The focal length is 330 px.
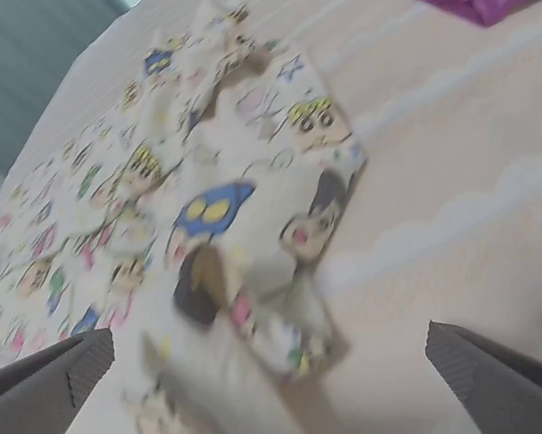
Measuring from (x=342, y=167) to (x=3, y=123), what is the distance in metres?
2.449

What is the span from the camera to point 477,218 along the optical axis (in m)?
0.121

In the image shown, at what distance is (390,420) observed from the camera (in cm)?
10.6

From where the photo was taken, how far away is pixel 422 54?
179mm

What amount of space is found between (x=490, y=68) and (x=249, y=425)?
7.84 inches

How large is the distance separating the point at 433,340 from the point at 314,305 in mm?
49

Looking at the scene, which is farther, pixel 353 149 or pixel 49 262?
pixel 49 262

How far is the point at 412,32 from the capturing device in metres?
0.192

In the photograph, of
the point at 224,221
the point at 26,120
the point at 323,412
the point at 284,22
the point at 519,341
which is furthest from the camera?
the point at 26,120

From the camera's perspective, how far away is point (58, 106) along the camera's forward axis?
79.1 cm

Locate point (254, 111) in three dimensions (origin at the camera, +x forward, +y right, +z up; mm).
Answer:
(230, -12, 75)

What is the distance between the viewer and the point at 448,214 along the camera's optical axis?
0.129 m

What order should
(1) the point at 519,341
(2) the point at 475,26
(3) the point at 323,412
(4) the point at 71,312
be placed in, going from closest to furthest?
1. (1) the point at 519,341
2. (3) the point at 323,412
3. (2) the point at 475,26
4. (4) the point at 71,312

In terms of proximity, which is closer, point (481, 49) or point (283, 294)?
point (283, 294)

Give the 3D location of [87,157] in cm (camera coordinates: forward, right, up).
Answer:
(39.2, -23.9, 7.3)

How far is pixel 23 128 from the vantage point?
182.7 cm

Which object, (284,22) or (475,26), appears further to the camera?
(284,22)

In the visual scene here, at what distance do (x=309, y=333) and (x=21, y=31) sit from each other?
2072mm

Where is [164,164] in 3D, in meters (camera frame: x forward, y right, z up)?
(0.262, -0.087, 0.041)

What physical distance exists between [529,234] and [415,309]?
0.169ft

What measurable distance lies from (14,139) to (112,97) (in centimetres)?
204.7

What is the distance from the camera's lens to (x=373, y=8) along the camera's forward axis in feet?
0.747

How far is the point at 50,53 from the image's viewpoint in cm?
147.8
